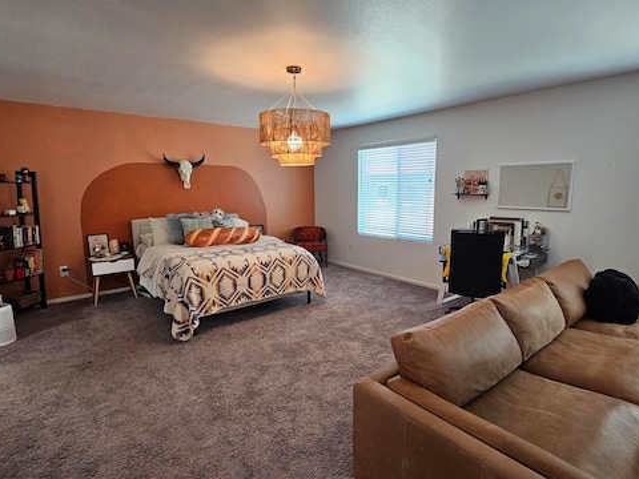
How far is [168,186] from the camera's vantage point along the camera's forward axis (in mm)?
5168

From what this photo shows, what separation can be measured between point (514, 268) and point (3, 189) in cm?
573

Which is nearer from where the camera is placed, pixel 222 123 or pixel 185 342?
pixel 185 342

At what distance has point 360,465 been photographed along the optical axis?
5.15ft

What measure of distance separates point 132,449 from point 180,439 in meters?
0.25

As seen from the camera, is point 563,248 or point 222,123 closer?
point 563,248

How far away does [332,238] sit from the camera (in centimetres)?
657

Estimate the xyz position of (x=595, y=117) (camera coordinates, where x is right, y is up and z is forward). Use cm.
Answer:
(266, 117, 326)

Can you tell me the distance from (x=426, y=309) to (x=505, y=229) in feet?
4.14

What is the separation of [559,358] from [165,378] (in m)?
2.71

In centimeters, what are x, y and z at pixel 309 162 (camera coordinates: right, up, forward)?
(-9, 71, 319)

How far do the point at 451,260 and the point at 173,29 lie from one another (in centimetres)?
299

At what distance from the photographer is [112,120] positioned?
15.2ft

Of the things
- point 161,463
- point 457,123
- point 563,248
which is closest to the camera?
point 161,463

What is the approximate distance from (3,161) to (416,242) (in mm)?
5201

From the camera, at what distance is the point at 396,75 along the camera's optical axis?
3082 mm

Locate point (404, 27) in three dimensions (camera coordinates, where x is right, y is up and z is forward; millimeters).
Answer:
(530, 1326, 2148)

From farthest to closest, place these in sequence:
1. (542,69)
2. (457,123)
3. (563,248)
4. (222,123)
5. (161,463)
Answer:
(222,123) > (457,123) > (563,248) > (542,69) > (161,463)

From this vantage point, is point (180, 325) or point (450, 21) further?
point (180, 325)

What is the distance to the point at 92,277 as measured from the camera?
468cm

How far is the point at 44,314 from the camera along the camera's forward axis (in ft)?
13.3

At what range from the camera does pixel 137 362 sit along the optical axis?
2.95 meters

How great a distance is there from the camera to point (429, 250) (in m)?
4.86
